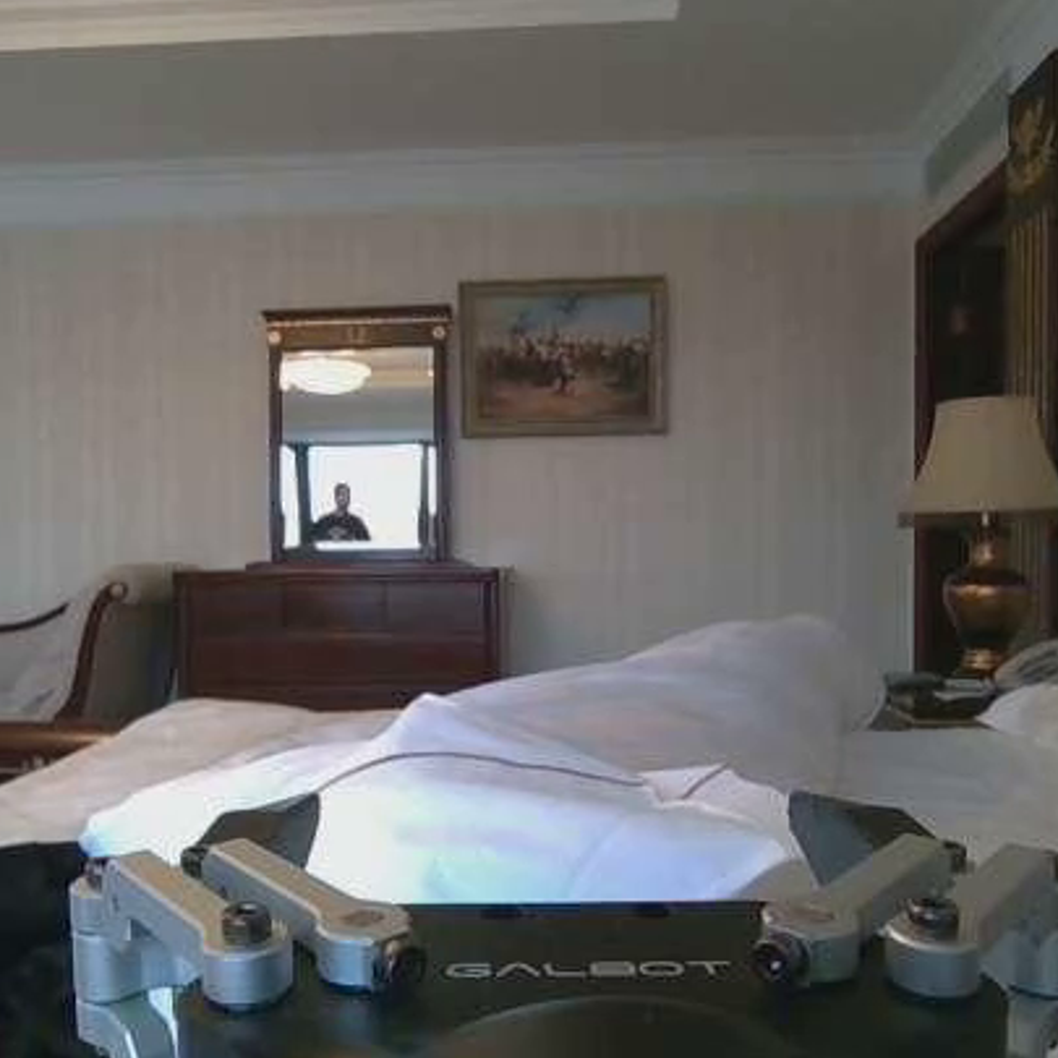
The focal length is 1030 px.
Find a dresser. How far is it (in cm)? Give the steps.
Location: (314, 636)
Opposite edges: (178, 636), (500, 636)
Span in the image = 500 - 178 = 322 px
True span ≈ 114.5 cm
Depth = focal length · true span / span in the image = 1030 · 114.5 / 322 = 366.3 cm
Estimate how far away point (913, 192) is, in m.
3.842
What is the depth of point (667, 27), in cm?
303.2
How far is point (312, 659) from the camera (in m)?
3.612
